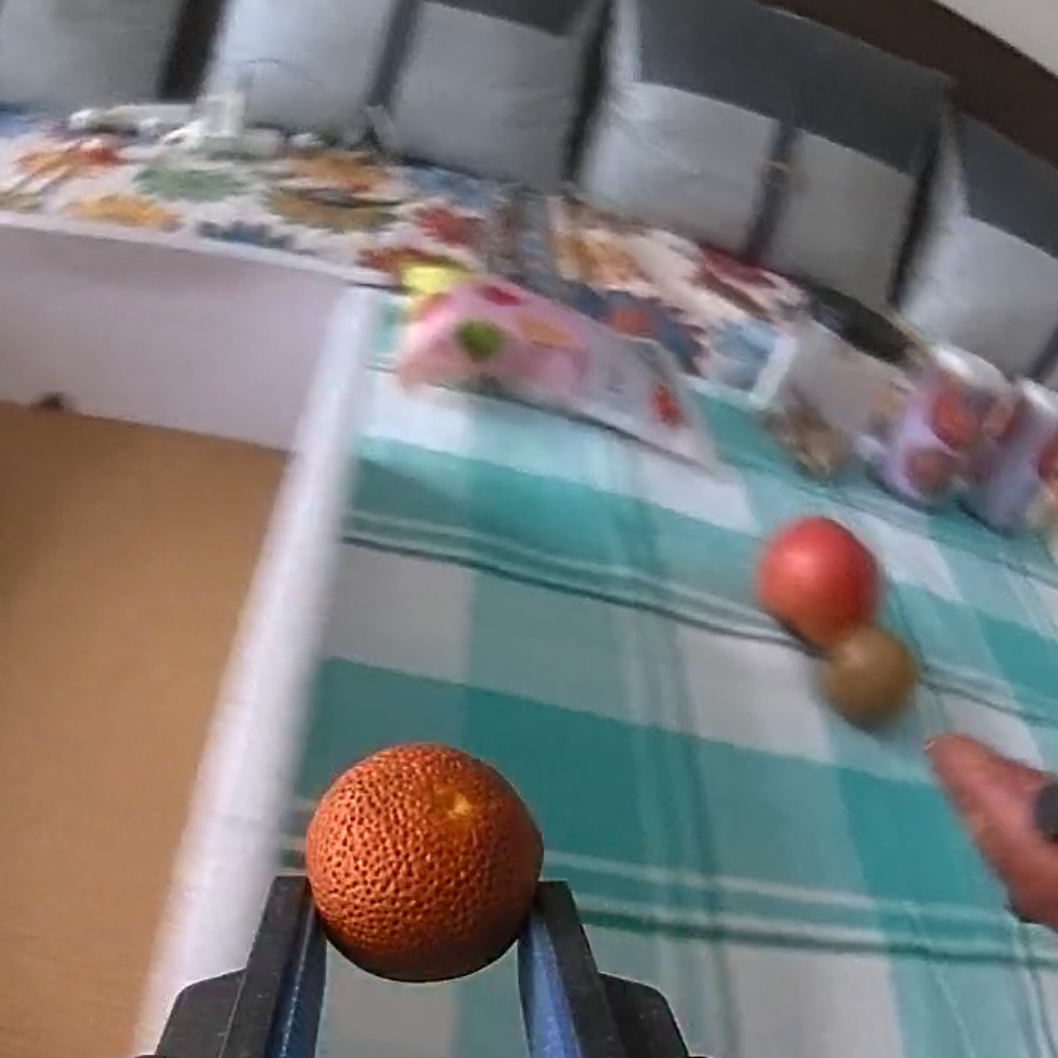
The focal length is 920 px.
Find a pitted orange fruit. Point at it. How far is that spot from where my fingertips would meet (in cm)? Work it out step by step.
Where the fingertips would meet: pixel (412, 907), depth: about 13.1 cm
Pitted orange fruit: pixel (422, 859), depth: about 10.4 cm
Ahead = object depth - fingertip depth = 10.4 - 13.1 = -2.7 cm
Right of the fingertips: about 0.1 cm
Down from the fingertips: about -1.3 cm
Distance = sqrt(ahead^2 + right^2 + down^2) = sqrt((-2.7)^2 + 0.1^2 + (-1.3)^2) = 3.0 cm
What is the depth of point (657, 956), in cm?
30.0
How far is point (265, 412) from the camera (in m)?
0.43
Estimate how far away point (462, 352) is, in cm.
51.9
